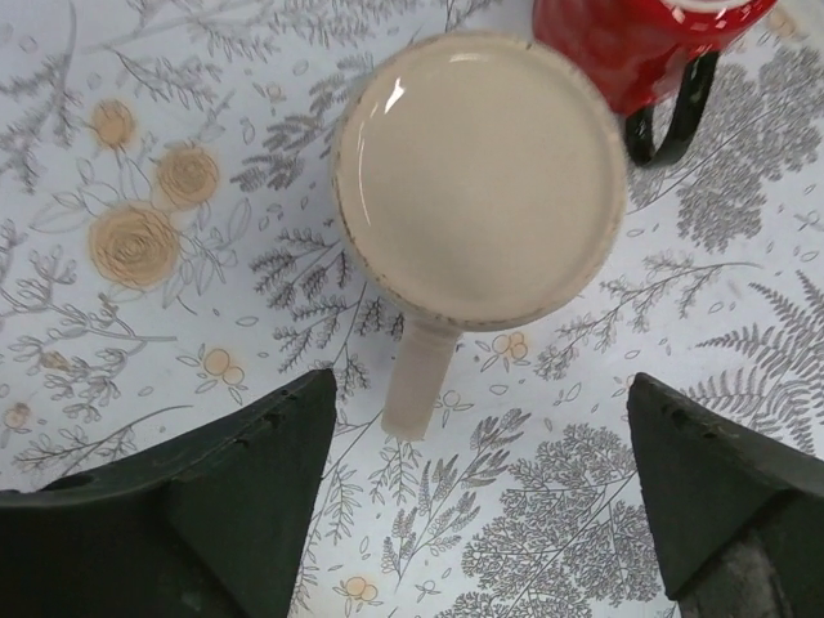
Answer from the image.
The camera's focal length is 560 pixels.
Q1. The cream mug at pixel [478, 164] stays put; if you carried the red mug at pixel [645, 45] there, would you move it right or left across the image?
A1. Left.

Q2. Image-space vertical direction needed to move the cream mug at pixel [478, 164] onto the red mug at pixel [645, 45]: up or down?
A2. Up.

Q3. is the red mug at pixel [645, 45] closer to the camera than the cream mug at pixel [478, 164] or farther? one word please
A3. Farther.

